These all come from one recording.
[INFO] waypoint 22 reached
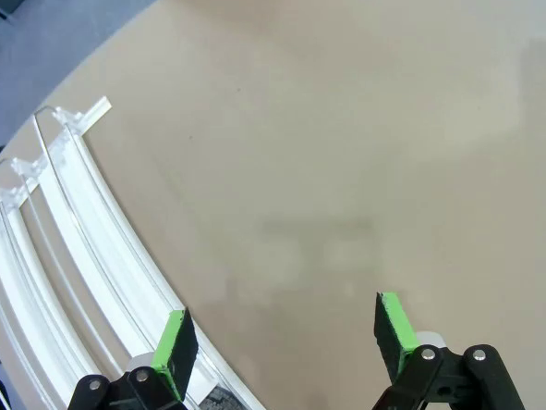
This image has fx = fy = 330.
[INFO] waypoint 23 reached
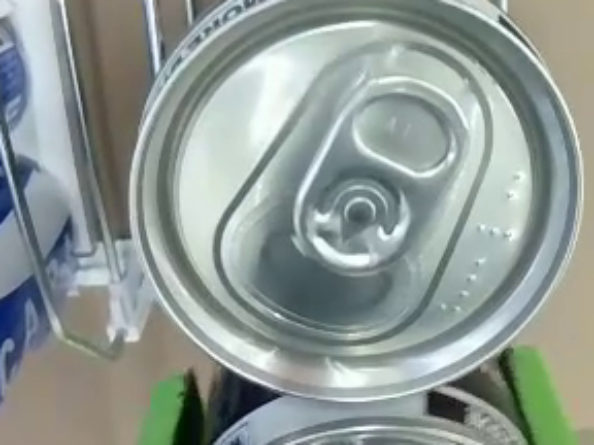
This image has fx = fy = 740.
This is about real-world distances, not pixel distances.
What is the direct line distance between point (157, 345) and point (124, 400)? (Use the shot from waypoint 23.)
0.031 m
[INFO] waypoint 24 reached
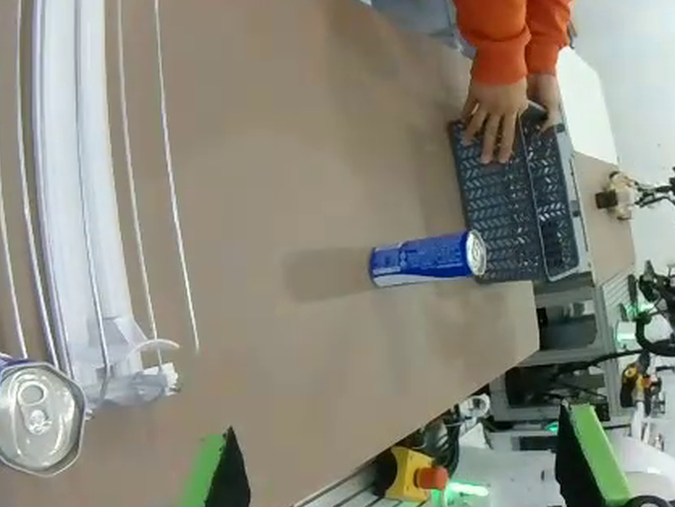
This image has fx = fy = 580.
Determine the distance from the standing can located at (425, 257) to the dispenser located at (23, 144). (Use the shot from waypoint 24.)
0.435 m
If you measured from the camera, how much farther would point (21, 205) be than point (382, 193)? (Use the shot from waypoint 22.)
0.048 m
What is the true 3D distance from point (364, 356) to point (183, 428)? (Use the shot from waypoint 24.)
0.267 m
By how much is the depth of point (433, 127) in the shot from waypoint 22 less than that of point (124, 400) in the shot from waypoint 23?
0.038 m
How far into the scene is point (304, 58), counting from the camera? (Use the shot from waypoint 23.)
0.099 m
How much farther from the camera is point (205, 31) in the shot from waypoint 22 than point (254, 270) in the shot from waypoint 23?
0.179 m
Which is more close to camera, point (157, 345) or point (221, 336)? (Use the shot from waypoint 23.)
point (221, 336)
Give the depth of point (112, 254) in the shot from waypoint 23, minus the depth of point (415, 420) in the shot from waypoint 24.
-0.487 m
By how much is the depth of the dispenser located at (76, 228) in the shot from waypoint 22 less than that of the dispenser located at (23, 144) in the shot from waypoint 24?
0.105 m
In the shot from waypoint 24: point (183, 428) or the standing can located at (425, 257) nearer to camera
point (183, 428)
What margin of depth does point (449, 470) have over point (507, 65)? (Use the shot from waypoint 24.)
0.247 m
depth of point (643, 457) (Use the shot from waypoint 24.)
0.792 m
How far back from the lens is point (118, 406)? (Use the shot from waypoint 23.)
0.283 m
